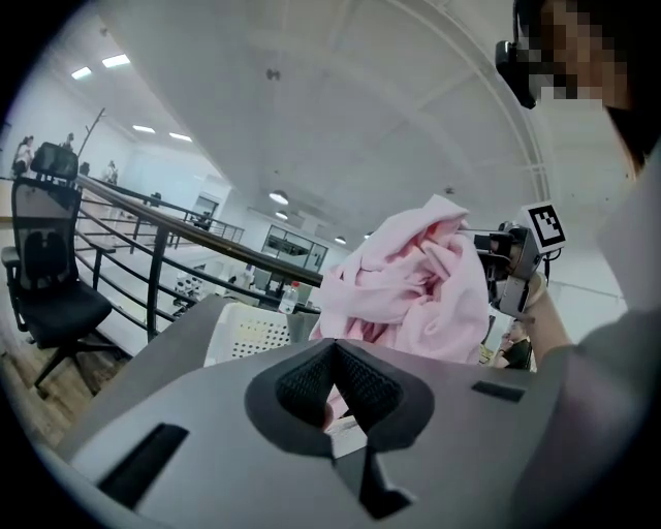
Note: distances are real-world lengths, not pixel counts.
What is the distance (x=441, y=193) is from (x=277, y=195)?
408.0 centimetres

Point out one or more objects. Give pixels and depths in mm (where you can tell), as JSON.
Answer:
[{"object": "basket", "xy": [247, 331], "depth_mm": 298}, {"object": "garment", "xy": [413, 289]}]

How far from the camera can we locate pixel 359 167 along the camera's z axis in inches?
135.56

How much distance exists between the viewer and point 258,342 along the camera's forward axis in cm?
31.2

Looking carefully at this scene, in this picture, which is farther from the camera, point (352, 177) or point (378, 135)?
point (352, 177)

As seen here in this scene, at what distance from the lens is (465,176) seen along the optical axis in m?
2.312

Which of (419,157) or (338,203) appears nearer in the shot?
(419,157)

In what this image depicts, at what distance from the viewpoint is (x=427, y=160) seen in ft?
8.158

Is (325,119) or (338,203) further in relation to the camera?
(338,203)

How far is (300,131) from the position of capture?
2760mm

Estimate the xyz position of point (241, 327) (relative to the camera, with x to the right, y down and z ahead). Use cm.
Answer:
(-19.4, 13.8, 29.0)

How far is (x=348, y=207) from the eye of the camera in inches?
211.45

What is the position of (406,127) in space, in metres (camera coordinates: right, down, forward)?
(1.262, -2.312, 2.030)

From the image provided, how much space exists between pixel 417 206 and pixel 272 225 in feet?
19.204

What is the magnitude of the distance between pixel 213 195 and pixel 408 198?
19.885 ft

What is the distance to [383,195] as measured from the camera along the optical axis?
4.147 metres

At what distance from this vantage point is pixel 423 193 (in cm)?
339.7

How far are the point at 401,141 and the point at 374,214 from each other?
2.963m
